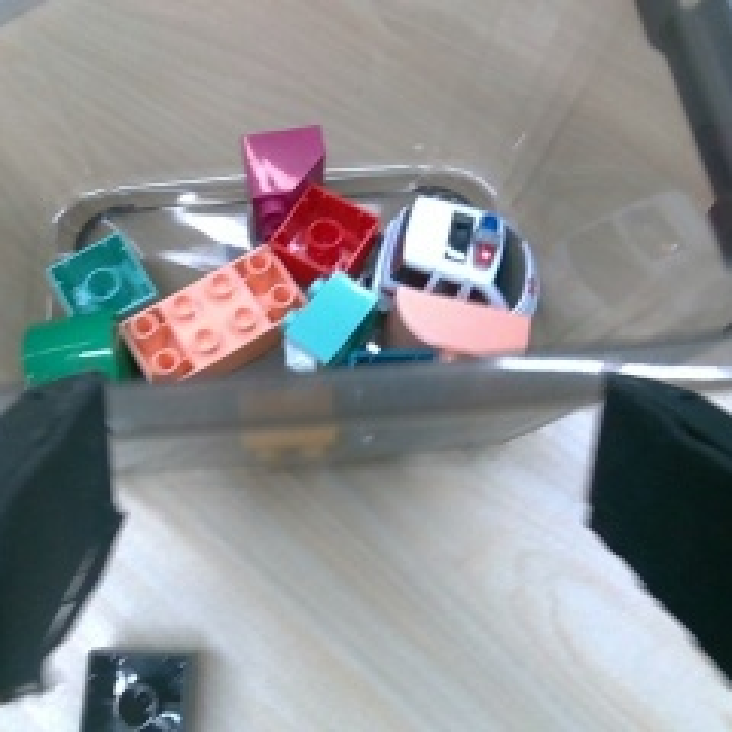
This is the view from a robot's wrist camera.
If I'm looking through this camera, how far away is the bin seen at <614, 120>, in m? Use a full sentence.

Looking through the camera, the bin seen at <614, 120> is about 0.209 m away.

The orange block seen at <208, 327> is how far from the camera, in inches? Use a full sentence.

Along the camera's viewing axis, the orange block seen at <208, 327> is 9.5 in out.

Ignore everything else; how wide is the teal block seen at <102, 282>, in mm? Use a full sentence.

The teal block seen at <102, 282> is approximately 34 mm in width.

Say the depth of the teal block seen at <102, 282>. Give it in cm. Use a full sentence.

The range from the camera to the teal block seen at <102, 282> is 25.4 cm.

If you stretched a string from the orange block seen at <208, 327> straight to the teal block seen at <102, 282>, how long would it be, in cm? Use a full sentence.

The real-world distance between the orange block seen at <208, 327> and the teal block seen at <102, 282> is approximately 4.8 cm.

